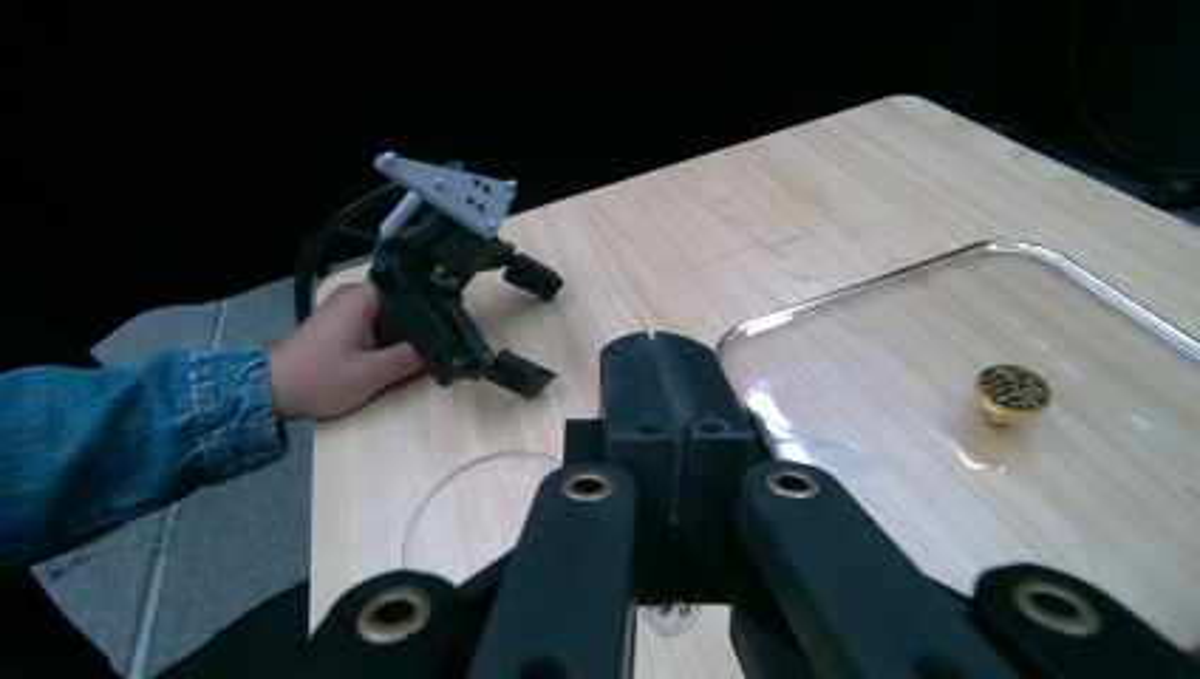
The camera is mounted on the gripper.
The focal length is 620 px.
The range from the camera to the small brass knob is 30.9 cm.
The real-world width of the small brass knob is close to 3.4 cm.
